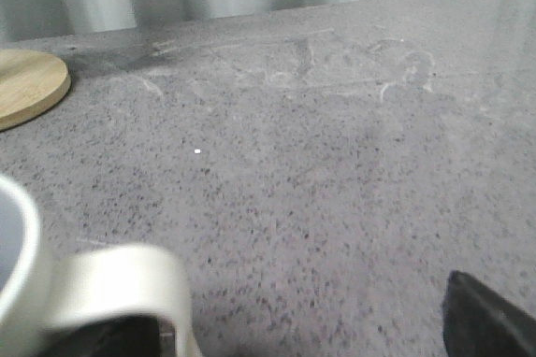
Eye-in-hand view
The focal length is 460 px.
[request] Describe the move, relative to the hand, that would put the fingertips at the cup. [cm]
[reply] left by 5.2 / up by 1.8 / back by 1.9
